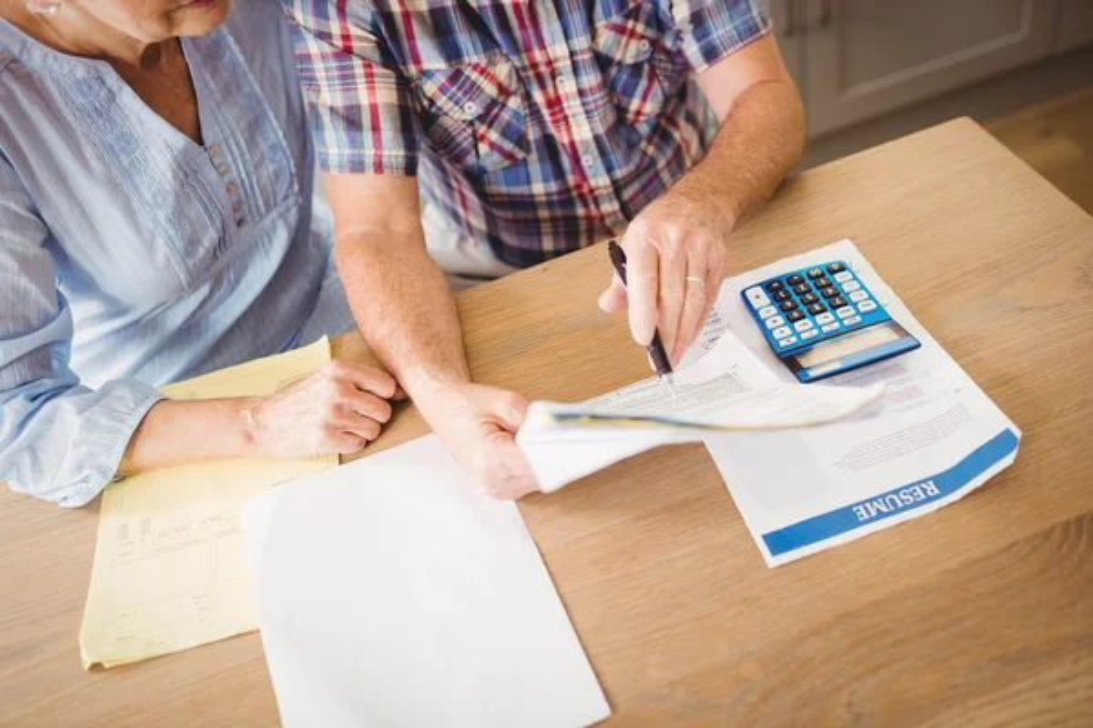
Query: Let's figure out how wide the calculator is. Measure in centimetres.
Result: 9.2
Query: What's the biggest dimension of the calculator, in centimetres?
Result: 13.3
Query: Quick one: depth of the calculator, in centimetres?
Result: 101.9
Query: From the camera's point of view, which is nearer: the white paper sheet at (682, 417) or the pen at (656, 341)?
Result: white paper sheet
